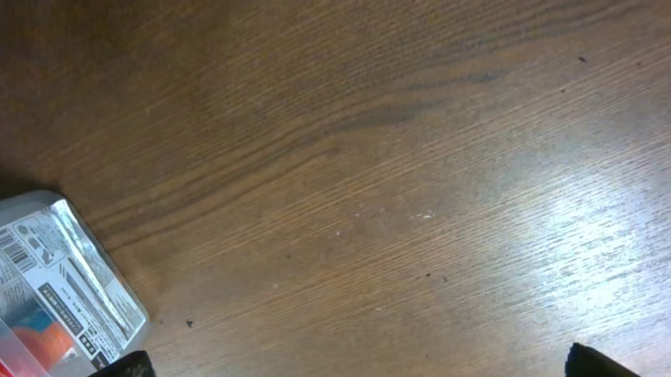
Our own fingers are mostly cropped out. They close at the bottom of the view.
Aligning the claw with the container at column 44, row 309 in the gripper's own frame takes 15 cm left and 5 cm down.
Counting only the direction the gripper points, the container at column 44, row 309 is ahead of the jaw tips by 9 cm.
